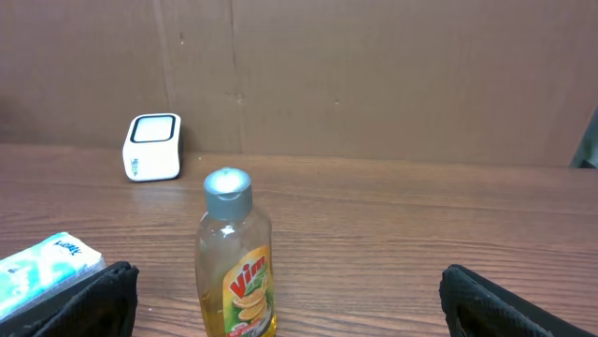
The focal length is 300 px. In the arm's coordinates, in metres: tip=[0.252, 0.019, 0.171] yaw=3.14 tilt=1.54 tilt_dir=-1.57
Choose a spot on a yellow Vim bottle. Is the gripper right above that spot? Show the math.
Yellow Vim bottle: at (234, 267)
Spot straight below the gripper: below the image
Offset right in the image ≈ -0.042 m
Offset up in the image ≈ 0.085 m
Image right, in the arm's axes = (cos(yaw), sin(yaw)) = (cos(3.14), sin(3.14)) = (-1.000, 0.002)
Image up, in the arm's axes = (-sin(yaw), cos(yaw)) = (-0.002, -1.000)
Move = offset right × image right + offset up × image up = -0.042 × (-1.000, 0.002) + 0.085 × (-0.002, -1.000) = (0.042, -0.085) m
New position = tip + move = (0.252, 0.019) + (0.042, -0.085) = (0.294, -0.066) m
Length of the move = √(0.042² + (-0.085)²) = 0.095 m
Lined up (within 0.02 m)? 0.095 ≥ 0.02, so no
